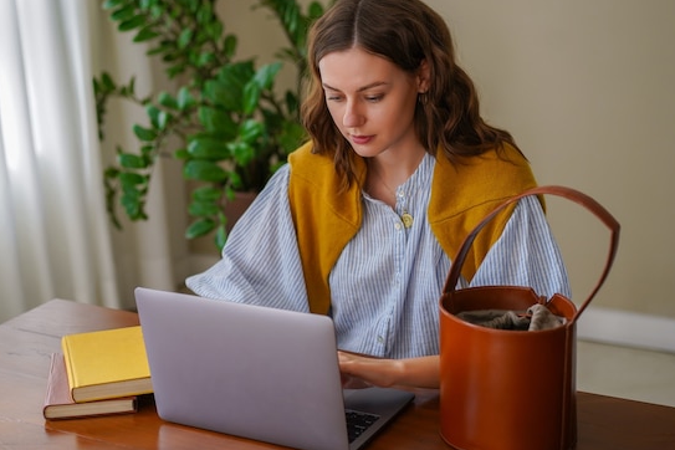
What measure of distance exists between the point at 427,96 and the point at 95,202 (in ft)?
6.10

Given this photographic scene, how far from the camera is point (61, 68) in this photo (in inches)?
121

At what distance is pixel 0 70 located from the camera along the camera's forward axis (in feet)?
9.58

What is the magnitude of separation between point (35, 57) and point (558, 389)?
232 cm

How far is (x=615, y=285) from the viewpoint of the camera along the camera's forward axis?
3.28 meters

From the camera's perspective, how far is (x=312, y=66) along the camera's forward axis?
182 centimetres

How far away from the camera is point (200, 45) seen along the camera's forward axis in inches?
125

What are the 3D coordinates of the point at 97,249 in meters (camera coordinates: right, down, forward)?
(-0.86, 0.09, 3.37)

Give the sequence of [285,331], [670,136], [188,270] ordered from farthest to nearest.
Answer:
[188,270], [670,136], [285,331]

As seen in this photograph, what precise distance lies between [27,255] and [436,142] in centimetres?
184

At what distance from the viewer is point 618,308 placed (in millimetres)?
3315

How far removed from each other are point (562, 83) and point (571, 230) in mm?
513

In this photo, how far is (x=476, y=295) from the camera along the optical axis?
1.38 m

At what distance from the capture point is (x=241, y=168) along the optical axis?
10.7 feet

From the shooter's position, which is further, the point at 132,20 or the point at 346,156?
the point at 132,20

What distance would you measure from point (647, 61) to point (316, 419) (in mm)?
2180

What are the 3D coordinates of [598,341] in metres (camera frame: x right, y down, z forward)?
(0.93, 0.41, 3.36)

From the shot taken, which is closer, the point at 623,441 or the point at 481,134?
the point at 623,441

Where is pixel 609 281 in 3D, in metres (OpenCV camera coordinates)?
(0.95, 0.20, 3.29)

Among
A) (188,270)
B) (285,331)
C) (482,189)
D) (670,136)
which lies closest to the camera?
(285,331)

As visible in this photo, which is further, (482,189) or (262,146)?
(262,146)

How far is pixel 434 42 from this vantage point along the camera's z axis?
1.73 metres

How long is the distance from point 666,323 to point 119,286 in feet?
6.71
